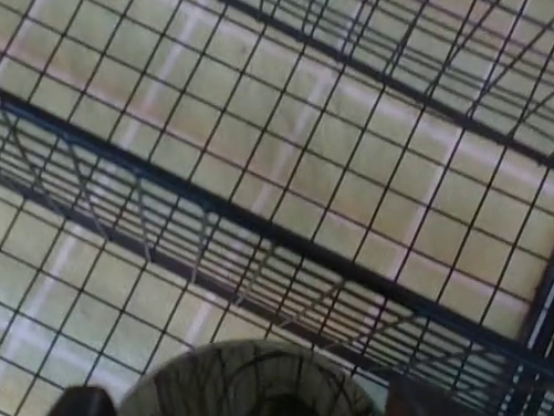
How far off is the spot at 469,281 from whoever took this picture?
Estimated at 0.330 m.

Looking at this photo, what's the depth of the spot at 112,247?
0.324 m, roughly.

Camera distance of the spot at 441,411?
I'd say 0.108 m.

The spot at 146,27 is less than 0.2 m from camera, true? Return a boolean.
False

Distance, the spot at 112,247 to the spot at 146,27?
Somewhere around 0.076 m.

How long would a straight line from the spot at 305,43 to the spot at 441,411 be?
Best guess: 0.245 m.

